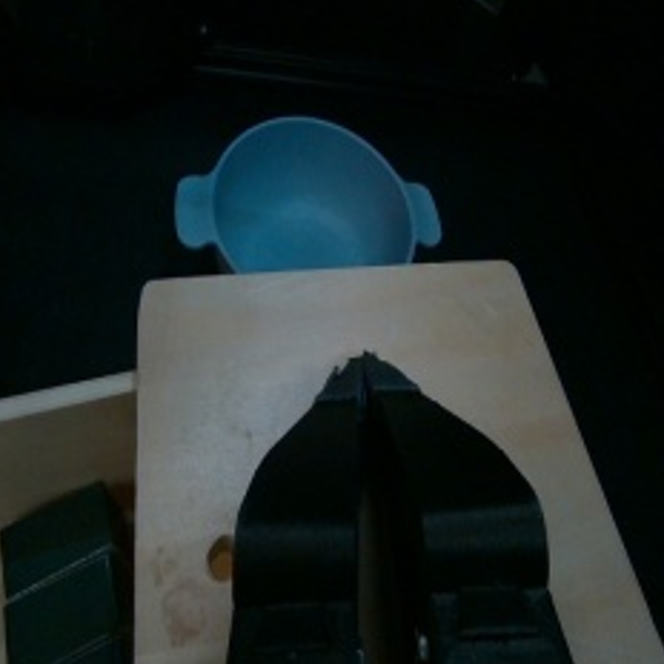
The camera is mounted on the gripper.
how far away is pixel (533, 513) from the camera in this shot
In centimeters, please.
7.3 centimeters

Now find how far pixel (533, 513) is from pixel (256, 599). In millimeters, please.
46 millimeters

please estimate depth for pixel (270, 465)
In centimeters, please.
8.7 centimeters

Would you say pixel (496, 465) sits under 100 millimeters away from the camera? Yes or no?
yes

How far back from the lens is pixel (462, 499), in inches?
3.0 inches

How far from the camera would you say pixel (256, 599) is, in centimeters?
7.2 centimeters

